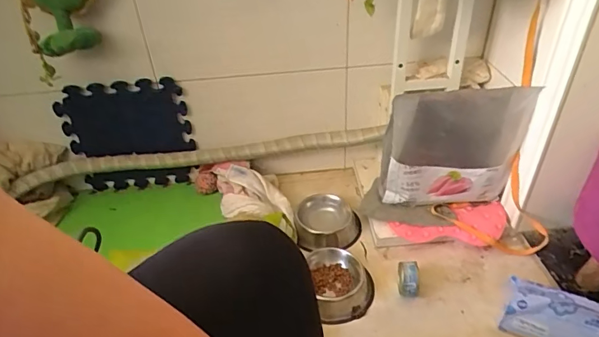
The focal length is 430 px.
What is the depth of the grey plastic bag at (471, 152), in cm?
93.7
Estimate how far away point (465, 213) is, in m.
0.965
